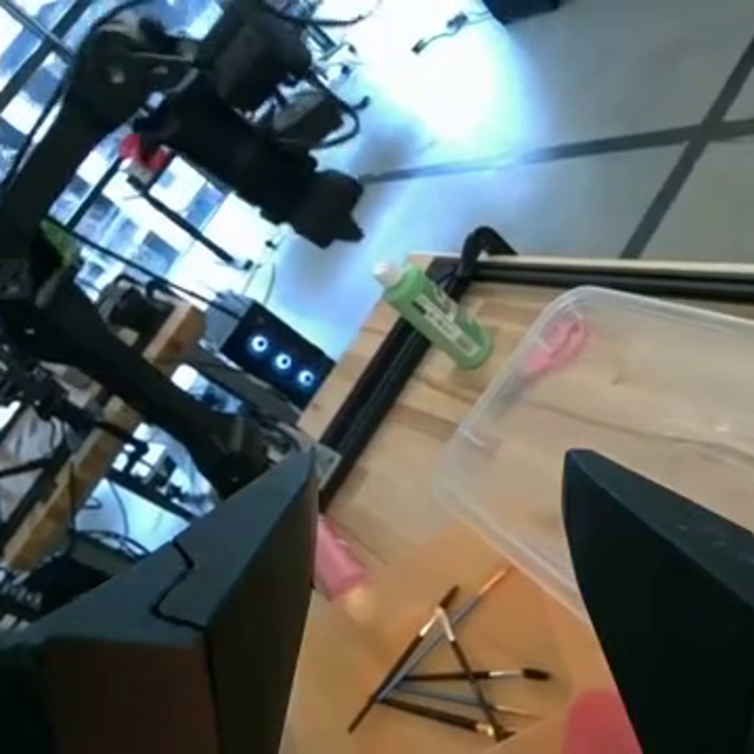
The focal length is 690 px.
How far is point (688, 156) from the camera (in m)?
2.071
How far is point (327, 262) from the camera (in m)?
3.586
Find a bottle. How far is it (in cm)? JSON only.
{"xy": [413, 294], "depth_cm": 71.9}
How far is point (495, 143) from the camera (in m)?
3.041
